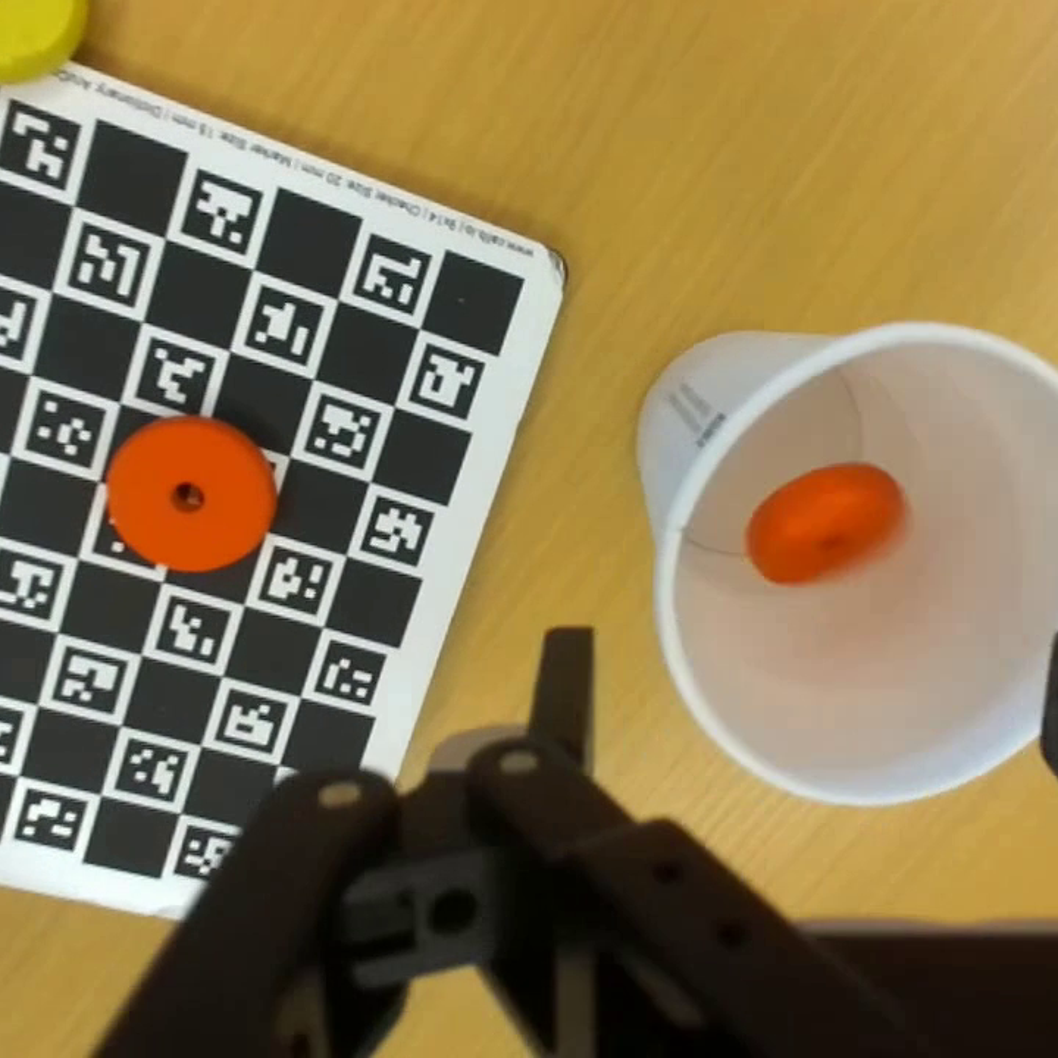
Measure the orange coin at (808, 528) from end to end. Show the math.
Physical size: about 4.2 cm
Opposite edges: (747, 551), (903, 495)
Size in the image = sqrt((903 - 747)^2 + (551 - 495)^2) = 166 px
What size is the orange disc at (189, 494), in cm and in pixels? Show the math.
Physical size: about 3.8 cm
Opposite edges: (106, 494), (276, 494)
Size in the image = 276 - 106 = 170 px
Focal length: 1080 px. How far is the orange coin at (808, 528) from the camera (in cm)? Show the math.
Depth = focal length * physical size / size in the image = 1080 * 4.2 / 166 = 27.3 cm
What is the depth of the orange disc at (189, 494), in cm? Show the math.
Depth = focal length * physical size / size in the image = 1080 * 3.8 / 170 = 24.1 cm
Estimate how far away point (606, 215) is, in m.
0.266
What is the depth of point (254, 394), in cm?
25.8
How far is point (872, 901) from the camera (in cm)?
34.6
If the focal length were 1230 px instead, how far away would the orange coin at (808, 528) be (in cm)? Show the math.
Depth = focal length * physical size / size in the image = 1230 * 4.2 / 166 = 31.1 cm
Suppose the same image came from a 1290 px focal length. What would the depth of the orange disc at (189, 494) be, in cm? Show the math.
Depth = focal length * physical size / size in the image = 1290 * 3.8 / 170 = 28.8 cm
